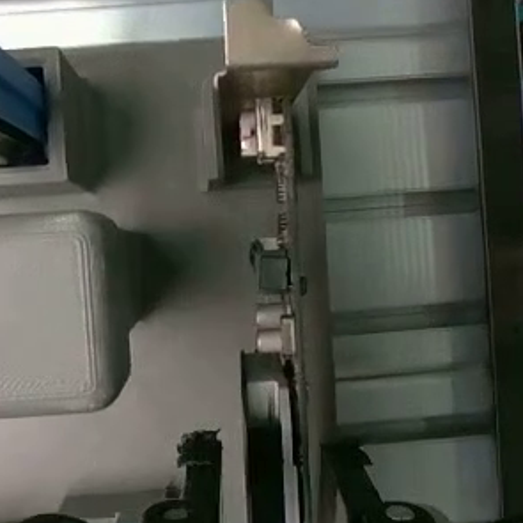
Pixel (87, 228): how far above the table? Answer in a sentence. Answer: Its height is 146 millimetres.
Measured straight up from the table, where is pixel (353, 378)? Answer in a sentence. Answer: Its height is 0 millimetres.
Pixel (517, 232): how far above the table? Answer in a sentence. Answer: Its height is 16 millimetres.
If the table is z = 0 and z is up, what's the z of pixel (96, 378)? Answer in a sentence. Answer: It's 147 millimetres up.
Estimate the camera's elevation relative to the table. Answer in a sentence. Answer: It's 243 millimetres up.
